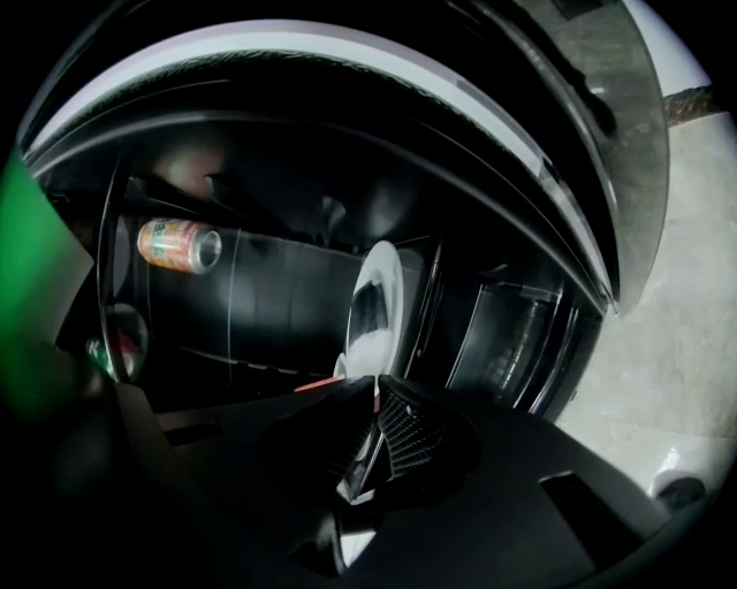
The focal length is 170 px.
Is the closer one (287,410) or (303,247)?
(287,410)

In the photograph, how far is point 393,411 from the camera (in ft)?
0.285

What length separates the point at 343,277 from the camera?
0.974 ft

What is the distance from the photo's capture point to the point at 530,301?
0.203 metres

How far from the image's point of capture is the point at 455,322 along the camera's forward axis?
0.289 meters

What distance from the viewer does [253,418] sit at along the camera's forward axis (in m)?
0.042

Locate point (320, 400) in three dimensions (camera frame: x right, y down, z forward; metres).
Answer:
(-0.022, 0.043, 0.061)

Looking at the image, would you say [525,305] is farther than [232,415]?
Yes

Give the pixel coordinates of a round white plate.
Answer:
(374, 305)

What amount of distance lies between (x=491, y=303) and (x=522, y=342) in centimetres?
7.9

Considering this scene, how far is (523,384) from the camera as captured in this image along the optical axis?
20.4 centimetres

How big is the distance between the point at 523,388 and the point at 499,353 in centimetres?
7.0

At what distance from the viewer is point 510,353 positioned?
0.225 meters

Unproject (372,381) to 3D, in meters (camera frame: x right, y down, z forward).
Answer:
(-0.003, 0.055, 0.101)

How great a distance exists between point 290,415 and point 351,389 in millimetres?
39

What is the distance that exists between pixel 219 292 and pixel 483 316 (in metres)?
0.438

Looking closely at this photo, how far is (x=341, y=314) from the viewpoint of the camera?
306mm

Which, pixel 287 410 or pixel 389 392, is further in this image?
pixel 389 392
